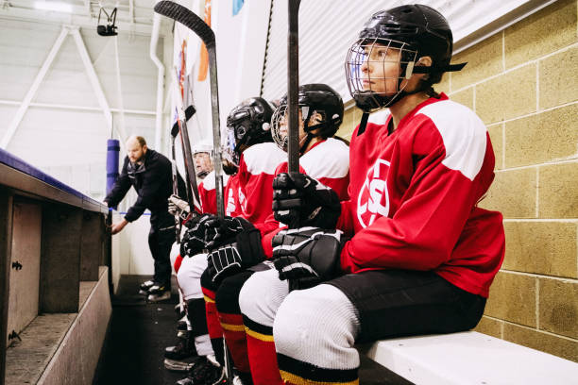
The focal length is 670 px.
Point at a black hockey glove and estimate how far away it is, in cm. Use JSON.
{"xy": [307, 256], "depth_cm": 189.9}
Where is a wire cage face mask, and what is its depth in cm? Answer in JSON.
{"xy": [378, 71], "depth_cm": 202.7}
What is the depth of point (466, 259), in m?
1.841
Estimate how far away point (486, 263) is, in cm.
183.0
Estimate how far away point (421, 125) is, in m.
1.850
